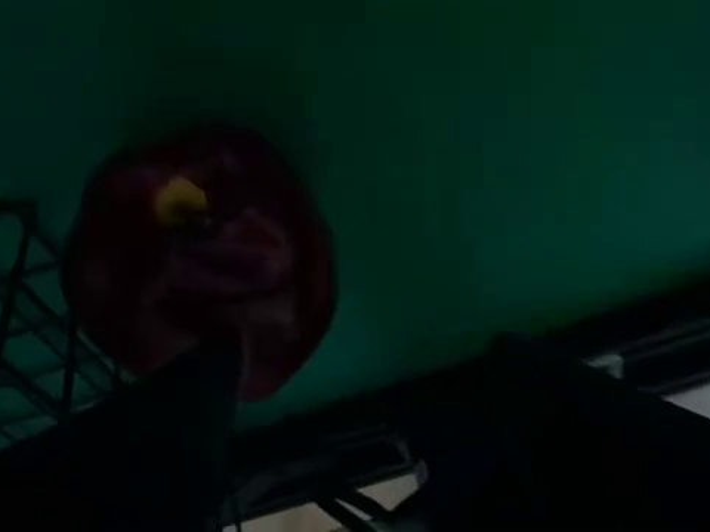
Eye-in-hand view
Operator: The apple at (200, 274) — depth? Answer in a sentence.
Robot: From the viewpoint of this photo, the apple at (200, 274) is 11.1 cm away.
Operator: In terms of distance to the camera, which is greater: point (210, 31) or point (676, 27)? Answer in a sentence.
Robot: For point (210, 31) versus point (676, 27), the deeper object is point (676, 27).
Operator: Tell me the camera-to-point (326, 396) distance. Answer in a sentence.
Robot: Point (326, 396) appears at a camera distance of 23.6 cm.
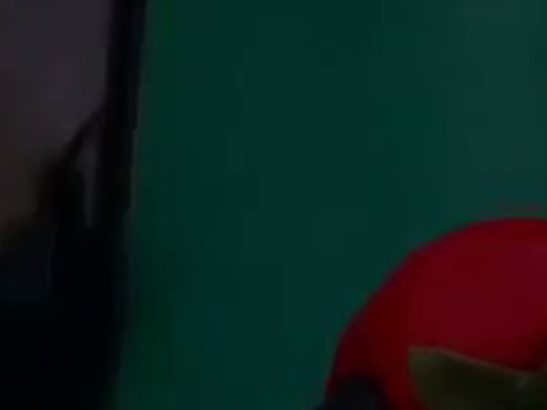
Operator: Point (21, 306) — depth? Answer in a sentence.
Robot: From the viewpoint of this photo, point (21, 306) is 42.6 cm away.
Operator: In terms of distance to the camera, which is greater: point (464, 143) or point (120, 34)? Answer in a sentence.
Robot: For point (464, 143) versus point (120, 34), the deeper object is point (120, 34).
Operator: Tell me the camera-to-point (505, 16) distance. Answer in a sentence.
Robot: Point (505, 16) appears at a camera distance of 40.9 cm.
